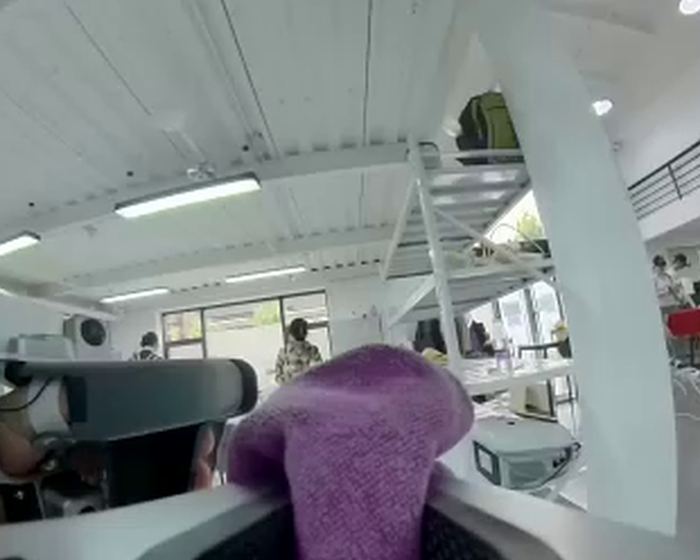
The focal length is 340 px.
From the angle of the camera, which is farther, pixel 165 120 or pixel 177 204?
pixel 177 204

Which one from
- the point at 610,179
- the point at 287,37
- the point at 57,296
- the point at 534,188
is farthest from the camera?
the point at 57,296

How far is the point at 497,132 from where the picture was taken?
1.285 metres

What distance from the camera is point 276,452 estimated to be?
8.5 cm

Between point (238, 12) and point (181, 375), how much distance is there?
1958 mm

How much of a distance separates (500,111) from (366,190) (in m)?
2.336

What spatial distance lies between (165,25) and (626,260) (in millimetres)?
2238

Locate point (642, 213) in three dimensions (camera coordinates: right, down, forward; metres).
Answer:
(6.012, -1.490, 5.673)

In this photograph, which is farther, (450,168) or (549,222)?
(450,168)

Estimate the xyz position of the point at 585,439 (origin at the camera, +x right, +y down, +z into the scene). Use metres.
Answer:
(0.825, 0.550, 0.965)

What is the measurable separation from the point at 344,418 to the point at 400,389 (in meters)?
0.020

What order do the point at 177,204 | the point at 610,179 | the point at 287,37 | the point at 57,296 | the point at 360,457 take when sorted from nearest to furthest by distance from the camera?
the point at 360,457
the point at 610,179
the point at 287,37
the point at 177,204
the point at 57,296

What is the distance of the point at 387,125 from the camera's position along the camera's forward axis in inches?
99.23

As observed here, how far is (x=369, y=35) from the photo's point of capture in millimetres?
1702

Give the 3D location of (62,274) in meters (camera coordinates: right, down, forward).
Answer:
(-4.215, -0.147, 4.212)

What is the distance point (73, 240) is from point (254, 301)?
8.580ft

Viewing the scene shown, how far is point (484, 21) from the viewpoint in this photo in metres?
1.294

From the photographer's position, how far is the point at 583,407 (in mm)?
988

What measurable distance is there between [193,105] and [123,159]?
0.822 m

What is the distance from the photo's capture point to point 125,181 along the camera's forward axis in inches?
101.57

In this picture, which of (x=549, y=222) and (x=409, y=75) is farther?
(x=409, y=75)

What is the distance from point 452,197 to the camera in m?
1.584

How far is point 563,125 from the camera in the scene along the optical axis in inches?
40.88
